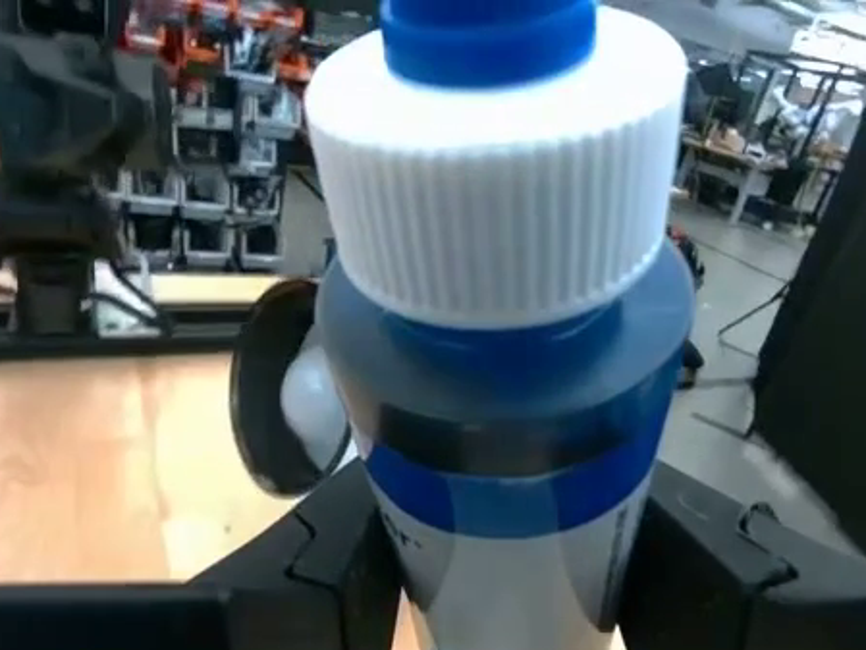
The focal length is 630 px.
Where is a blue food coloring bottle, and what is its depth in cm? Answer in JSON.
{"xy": [496, 290], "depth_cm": 4.6}
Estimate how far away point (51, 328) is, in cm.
51.0
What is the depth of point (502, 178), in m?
0.04
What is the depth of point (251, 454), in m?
0.33
